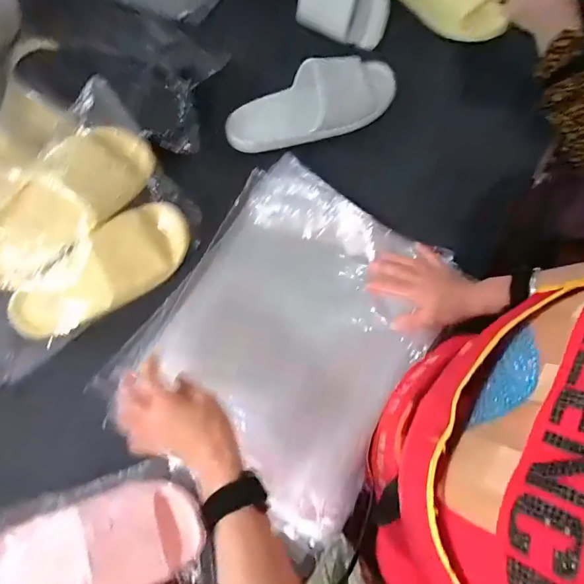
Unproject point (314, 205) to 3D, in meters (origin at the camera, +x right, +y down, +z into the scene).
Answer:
(0.032, -0.125, 0.591)

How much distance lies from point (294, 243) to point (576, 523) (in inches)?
18.52

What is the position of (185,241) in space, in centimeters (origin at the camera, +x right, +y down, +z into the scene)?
(-15.4, -7.3, 59.8)

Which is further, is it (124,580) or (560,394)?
(124,580)

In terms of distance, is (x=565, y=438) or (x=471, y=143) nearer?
(x=565, y=438)

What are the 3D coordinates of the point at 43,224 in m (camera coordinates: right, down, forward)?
(-0.317, -0.087, 0.526)

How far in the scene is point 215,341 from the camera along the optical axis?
0.567m

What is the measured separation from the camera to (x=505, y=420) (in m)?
0.209

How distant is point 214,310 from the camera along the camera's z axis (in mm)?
568

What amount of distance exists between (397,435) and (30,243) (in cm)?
50.0

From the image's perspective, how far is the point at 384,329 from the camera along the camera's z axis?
574mm

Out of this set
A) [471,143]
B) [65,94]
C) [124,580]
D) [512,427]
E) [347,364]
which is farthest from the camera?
[471,143]

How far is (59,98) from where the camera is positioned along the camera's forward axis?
64.5 cm

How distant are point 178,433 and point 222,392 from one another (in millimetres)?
183

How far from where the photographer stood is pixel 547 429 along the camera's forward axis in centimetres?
19.3

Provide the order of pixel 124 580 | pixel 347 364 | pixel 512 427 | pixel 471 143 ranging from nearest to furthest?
pixel 512 427 < pixel 124 580 < pixel 347 364 < pixel 471 143

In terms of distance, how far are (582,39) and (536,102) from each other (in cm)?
9.9

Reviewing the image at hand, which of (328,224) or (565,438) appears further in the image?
(328,224)

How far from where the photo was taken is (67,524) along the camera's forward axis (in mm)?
510

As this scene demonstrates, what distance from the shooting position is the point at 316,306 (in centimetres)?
59.1

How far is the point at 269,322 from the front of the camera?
1.910ft

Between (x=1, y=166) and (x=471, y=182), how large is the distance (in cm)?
79.9

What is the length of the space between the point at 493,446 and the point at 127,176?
21.15 inches
